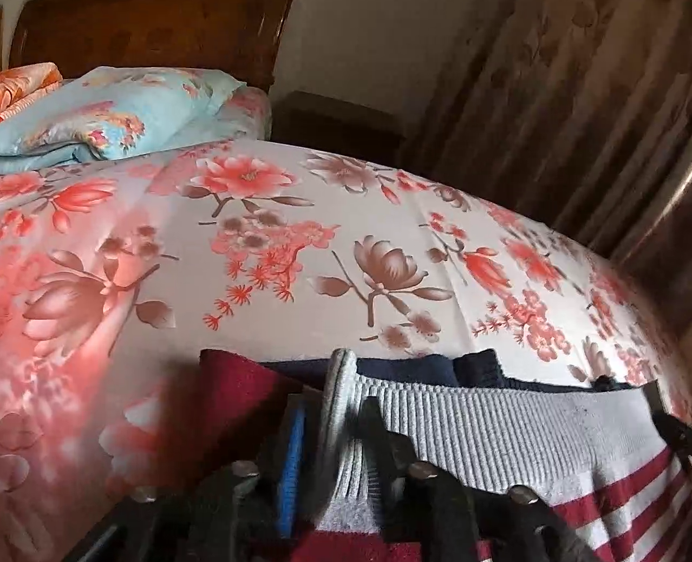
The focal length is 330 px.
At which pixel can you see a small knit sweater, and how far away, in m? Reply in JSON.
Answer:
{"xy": [522, 438], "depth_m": 0.125}

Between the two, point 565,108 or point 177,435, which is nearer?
point 177,435

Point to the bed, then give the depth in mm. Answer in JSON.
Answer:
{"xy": [278, 243], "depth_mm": 203}

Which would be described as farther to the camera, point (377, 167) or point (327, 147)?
point (327, 147)

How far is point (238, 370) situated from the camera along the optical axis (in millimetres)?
117

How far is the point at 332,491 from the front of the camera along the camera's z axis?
87 millimetres

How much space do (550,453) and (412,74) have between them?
5.277ft

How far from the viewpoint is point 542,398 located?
0.490ft

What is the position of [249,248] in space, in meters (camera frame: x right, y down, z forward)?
(-0.057, -0.020, 0.193)

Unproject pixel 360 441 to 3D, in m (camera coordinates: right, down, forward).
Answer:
(0.005, 0.051, 0.099)

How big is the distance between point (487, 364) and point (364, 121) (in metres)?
1.32

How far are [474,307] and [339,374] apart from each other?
14.1cm

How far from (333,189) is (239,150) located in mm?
99

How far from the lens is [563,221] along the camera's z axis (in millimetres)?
647

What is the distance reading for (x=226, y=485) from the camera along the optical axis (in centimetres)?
6.4

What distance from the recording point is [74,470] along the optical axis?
78mm

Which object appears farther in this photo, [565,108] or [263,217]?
[565,108]

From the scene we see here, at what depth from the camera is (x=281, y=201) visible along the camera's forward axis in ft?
0.78

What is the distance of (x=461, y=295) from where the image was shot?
0.731ft

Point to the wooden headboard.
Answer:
[154,22]
